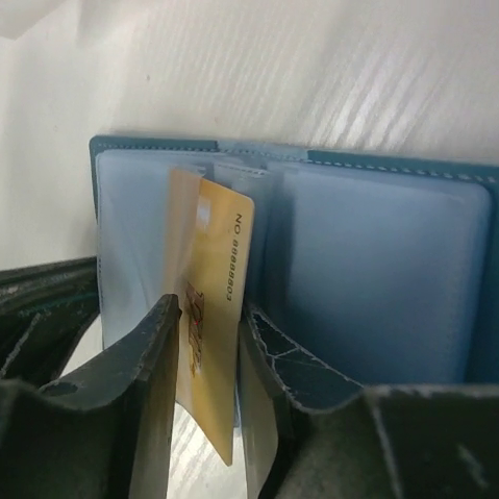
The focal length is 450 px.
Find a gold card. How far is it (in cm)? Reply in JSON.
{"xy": [210, 210], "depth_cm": 13.5}
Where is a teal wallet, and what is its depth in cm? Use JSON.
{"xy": [406, 249], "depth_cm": 11.3}
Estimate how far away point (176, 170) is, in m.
0.151
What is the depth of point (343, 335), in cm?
12.9
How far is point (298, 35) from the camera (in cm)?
12.8
